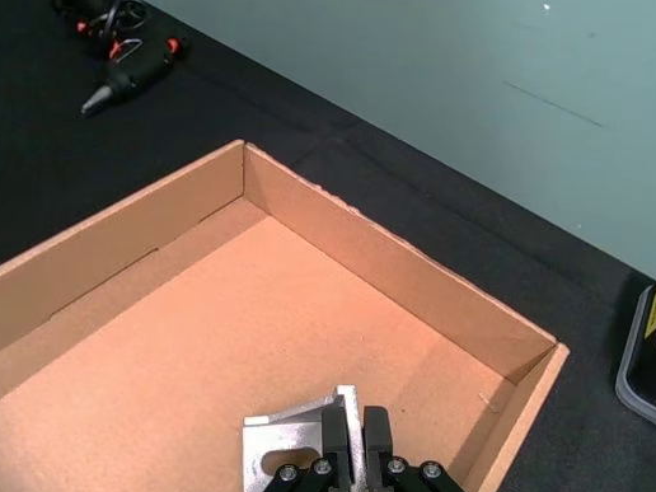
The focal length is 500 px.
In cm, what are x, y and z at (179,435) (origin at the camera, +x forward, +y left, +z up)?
(20.4, 6.1, -7.8)

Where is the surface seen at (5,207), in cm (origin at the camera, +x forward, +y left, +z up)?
(27.7, 18.3, 2.2)

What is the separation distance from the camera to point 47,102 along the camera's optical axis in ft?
1.146

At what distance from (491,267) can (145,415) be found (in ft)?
0.680

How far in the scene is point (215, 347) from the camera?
234 mm

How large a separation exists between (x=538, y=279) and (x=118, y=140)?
28.4cm

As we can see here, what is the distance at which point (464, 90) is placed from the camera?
2.047 feet

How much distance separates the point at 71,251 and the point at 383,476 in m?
0.170

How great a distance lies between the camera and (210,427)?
0.208 metres

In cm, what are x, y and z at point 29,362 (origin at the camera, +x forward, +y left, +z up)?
(21.6, 13.1, -5.2)

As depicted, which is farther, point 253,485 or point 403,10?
point 403,10

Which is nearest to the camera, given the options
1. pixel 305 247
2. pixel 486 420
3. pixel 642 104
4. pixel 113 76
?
pixel 486 420

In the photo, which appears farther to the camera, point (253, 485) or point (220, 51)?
point (220, 51)

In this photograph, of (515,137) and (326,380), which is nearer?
(326,380)

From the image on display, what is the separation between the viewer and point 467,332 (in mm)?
250

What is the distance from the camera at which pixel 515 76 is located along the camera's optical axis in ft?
1.885

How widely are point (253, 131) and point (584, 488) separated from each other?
0.947ft

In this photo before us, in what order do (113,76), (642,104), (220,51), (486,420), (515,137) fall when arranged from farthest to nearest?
(515,137)
(642,104)
(220,51)
(113,76)
(486,420)

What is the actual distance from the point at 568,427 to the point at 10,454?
242 mm

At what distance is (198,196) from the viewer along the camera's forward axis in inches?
10.88

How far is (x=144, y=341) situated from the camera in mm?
231

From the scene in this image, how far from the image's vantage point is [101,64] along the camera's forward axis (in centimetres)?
39.3

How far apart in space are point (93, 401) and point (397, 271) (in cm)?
15.3
